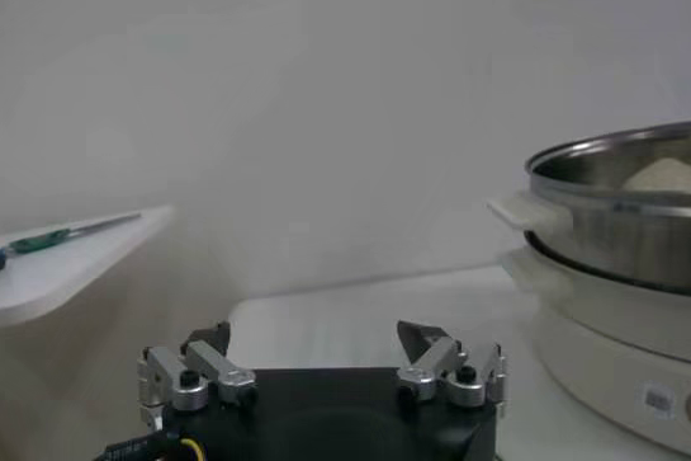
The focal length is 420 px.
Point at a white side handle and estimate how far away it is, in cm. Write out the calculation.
Position in the image: (530, 213)
Endpoints: (487, 205), (572, 219)
Apparent size = √((572 - 487)² + (219 - 205)²) = 86 px
True size ≈ 7.8 cm
Depth = focal length · true size / apparent size = 420 · 7.8 / 86 = 38.1 cm
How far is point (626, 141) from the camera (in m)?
0.458
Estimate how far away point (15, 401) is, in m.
0.911
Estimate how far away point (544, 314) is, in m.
0.426
